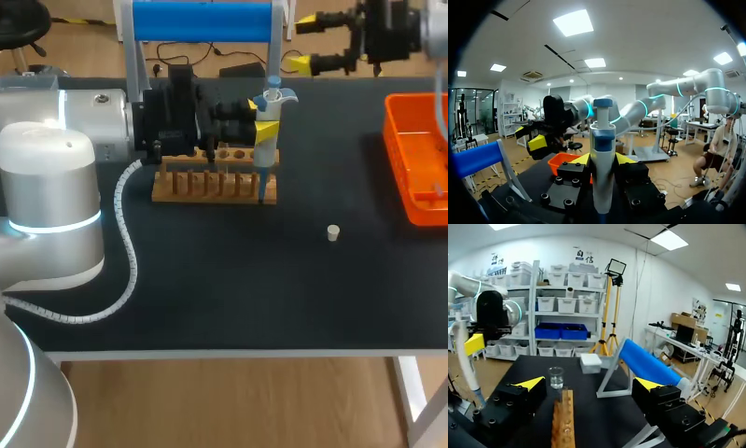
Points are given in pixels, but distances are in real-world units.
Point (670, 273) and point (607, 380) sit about 3.54 m from each other.
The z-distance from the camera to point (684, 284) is 2.82 m.
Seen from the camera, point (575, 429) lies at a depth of 0.31 m.
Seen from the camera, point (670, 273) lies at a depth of 2.63 m.
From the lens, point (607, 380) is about 0.46 m away.
